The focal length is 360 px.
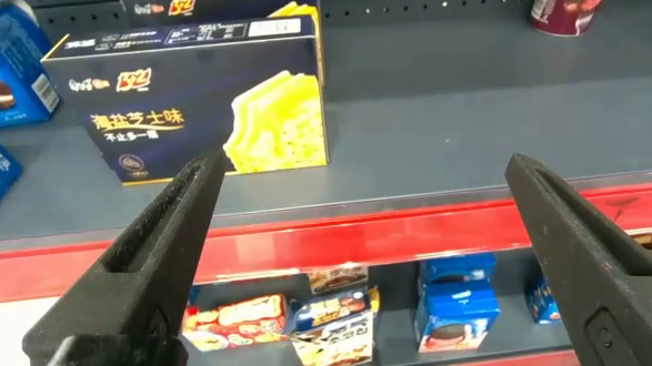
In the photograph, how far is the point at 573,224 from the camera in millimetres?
90

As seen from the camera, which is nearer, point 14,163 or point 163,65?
point 163,65

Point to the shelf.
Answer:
(448, 124)

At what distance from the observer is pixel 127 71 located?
22.5 centimetres

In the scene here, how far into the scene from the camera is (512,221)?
0.866 feet

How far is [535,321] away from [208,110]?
595 millimetres

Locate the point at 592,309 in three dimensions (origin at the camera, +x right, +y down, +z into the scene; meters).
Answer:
(0.061, 0.029, 0.081)

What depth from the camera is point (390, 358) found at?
1.796ft

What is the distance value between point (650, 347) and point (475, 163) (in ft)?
0.737

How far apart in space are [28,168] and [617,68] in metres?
0.551

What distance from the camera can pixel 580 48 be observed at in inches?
15.07

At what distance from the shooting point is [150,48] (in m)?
0.219

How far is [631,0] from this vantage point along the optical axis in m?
0.443

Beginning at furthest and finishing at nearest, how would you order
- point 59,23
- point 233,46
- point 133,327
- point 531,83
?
point 59,23 → point 531,83 → point 233,46 → point 133,327

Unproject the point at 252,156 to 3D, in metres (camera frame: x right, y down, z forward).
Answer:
(-0.055, -0.019, 0.273)

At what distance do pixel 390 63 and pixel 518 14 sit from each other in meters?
0.199

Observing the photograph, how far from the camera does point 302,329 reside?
0.447m
